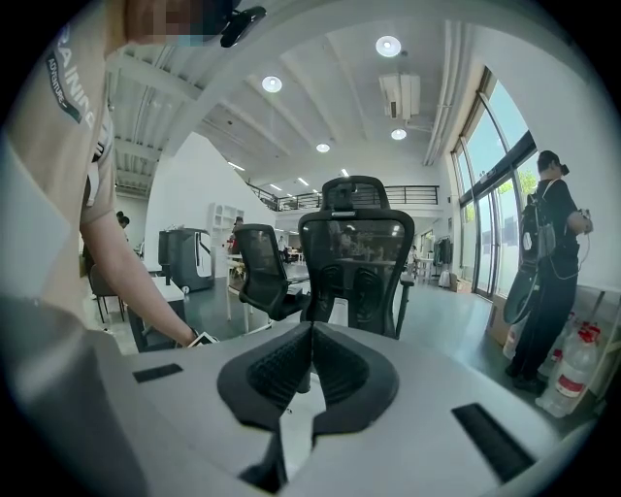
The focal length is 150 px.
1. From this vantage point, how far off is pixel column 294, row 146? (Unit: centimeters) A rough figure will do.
554 cm.
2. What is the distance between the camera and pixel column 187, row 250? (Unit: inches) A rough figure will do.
77 in.
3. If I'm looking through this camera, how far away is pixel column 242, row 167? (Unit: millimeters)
5351 mm.
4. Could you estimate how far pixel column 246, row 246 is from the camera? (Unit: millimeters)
1012 mm.
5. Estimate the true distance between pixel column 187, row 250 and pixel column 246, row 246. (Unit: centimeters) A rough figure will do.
179 cm.
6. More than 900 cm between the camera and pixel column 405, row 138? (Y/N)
N.
